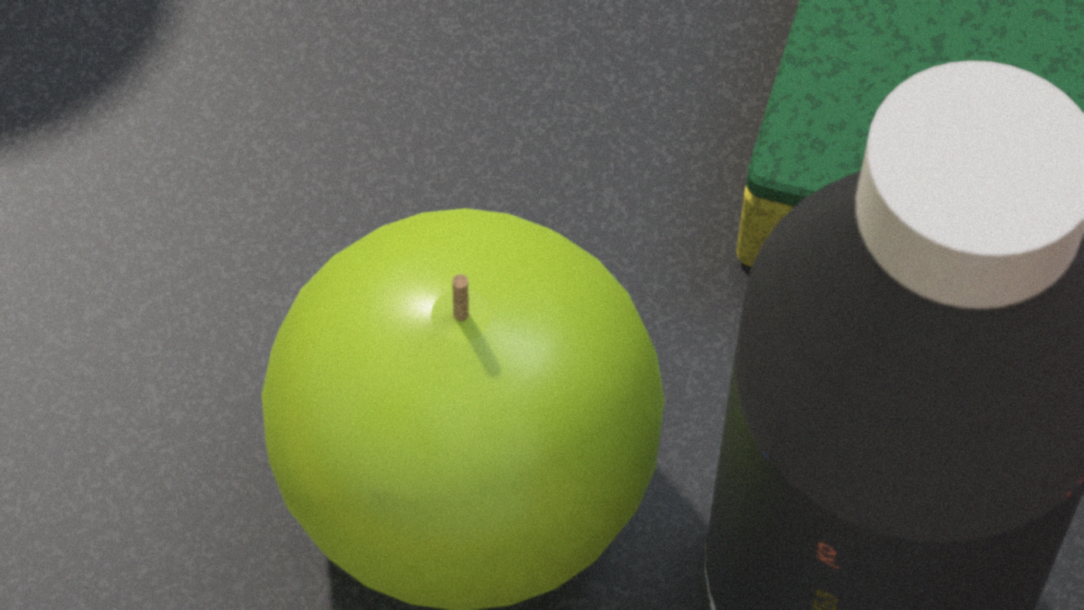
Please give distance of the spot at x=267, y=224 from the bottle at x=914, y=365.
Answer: 17.9 cm
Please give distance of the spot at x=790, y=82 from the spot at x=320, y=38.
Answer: 9.8 cm
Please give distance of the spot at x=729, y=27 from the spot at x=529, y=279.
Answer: 12.0 cm
